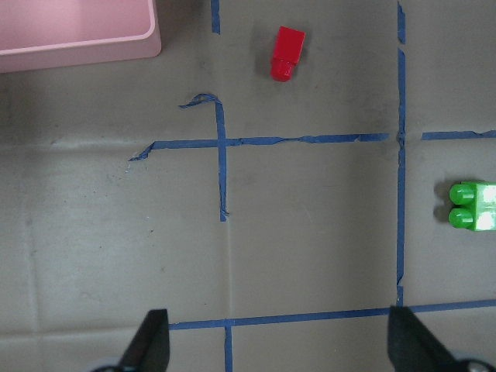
The side offset from the fingertips to the green block works out to 27.5 centimeters to the right.
Along where the gripper points, the separation between its tips and the green block is 30.5 centimeters.
